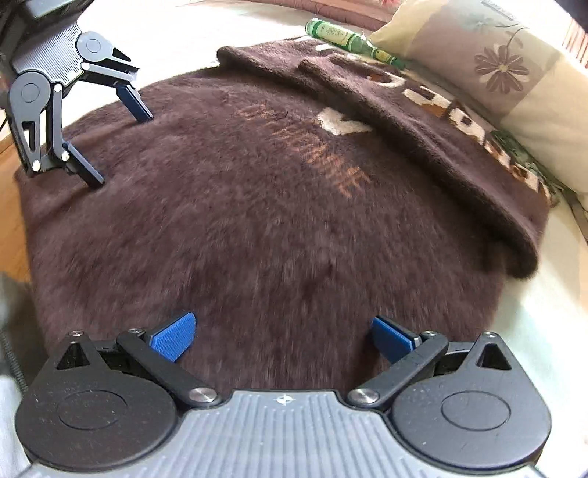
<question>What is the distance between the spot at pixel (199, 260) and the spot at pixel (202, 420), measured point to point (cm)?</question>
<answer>11.6 cm</answer>
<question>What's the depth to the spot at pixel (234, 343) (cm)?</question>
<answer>13.2 cm</answer>
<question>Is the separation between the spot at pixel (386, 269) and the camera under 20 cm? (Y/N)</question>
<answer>Y</answer>
